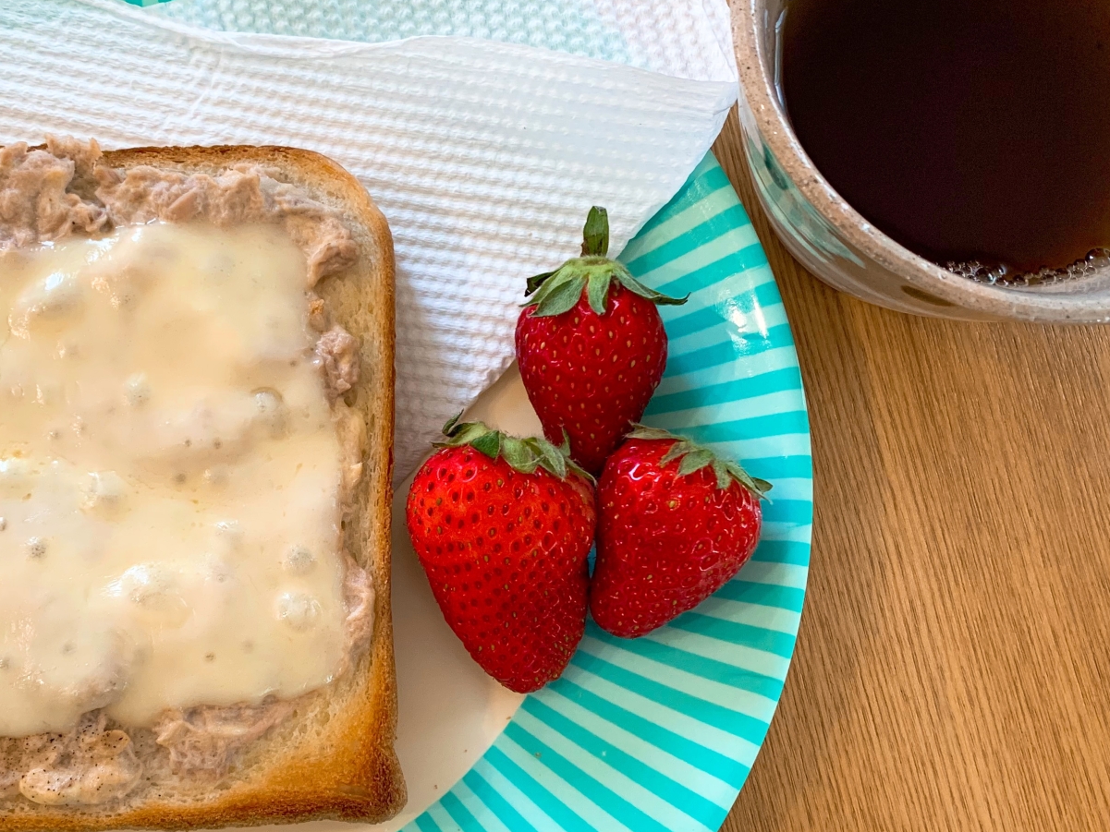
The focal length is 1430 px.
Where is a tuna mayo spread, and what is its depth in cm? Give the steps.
Position in the image: (89, 479)
Endpoints: (39, 795), (133, 174)
Size in the image = sqrt((133 - 39)**2 + (795 - 174)**2) = 628 px
Actual size ~ 11.1 cm
Depth = focal length * actual size / size in the image = 1430 * 11.1 / 628 = 25.3 cm
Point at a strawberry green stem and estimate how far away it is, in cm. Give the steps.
Position in the image: (586, 276)
Endpoints: (525, 296), (621, 263)
Size in the image = sqrt((621 - 525)**2 + (296 - 263)**2) = 102 px
Actual size ~ 1.8 cm
Depth = focal length * actual size / size in the image = 1430 * 1.8 / 102 = 25.2 cm
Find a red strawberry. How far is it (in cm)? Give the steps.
Position in the image: (505, 548)
Endpoints: (477, 424), (538, 686)
Size in the image = sqrt((538 - 477)**2 + (686 - 424)**2) = 269 px
Actual size ~ 4.6 cm
Depth = focal length * actual size / size in the image = 1430 * 4.6 / 269 = 24.5 cm
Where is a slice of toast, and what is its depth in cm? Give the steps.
Position in the image: (270, 762)
Endpoints: (81, 828), (120, 152)
Size in the image = sqrt((120 - 81)**2 + (828 - 152)**2) = 677 px
Actual size ~ 12.3 cm
Depth = focal length * actual size / size in the image = 1430 * 12.3 / 677 = 26.0 cm
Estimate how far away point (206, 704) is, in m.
0.253
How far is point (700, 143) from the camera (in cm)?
26.6
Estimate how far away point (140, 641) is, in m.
0.249
